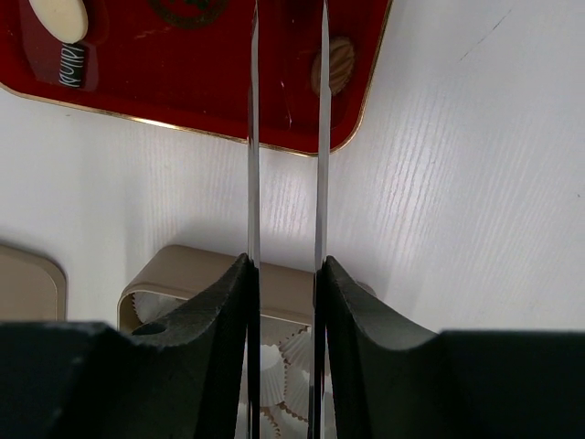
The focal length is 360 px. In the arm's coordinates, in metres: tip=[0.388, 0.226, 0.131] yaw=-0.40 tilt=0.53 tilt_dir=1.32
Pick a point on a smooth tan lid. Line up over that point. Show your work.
Smooth tan lid: pixel (33, 283)
Where the gripper would land: (303, 190)
Error right in the image ≈ -0.228 m
Error up in the image ≈ -0.089 m
Image right, in the arm's axes = (cos(yaw), sin(yaw)) = (cos(-0.40), sin(-0.40)) = (0.921, -0.389)
Image up, in the arm's axes = (-sin(yaw), cos(yaw)) = (0.389, 0.921)
Move = error right × image right + error up × image up = -0.228 × (0.921, -0.389) + (-0.089) × (0.389, 0.921) = (-0.245, 0.007) m
Goal = tip + move = (0.388, 0.226) + (-0.245, 0.007) = (0.143, 0.233) m
Distance to move = √((-0.245)² + 0.007²) = 0.245 m
Lined up before moving (within 0.02 m)? 0.245 ≥ 0.02, so no
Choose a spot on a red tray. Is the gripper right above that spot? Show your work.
Red tray: pixel (155, 70)
Where the gripper would land: (303, 190)
Error right in the image ≈ -0.096 m
Error up in the image ≈ 0.079 m
Image right, in the arm's axes = (cos(yaw), sin(yaw)) = (cos(-0.40), sin(-0.40)) = (0.921, -0.389)
Image up, in the arm's axes = (-sin(yaw), cos(yaw)) = (0.389, 0.921)
Move = error right × image right + error up × image up = -0.096 × (0.921, -0.389) + 0.079 × (0.389, 0.921) = (-0.058, 0.110) m
Goal = tip + move = (0.388, 0.226) + (-0.058, 0.110) = (0.330, 0.336) m
Distance to move = √((-0.058)² + 0.110²) = 0.124 m
Lined up (within 0.02 m)? 0.124 ≥ 0.02, so no
